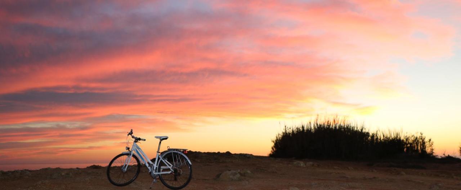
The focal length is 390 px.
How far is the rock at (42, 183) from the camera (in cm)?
985.2
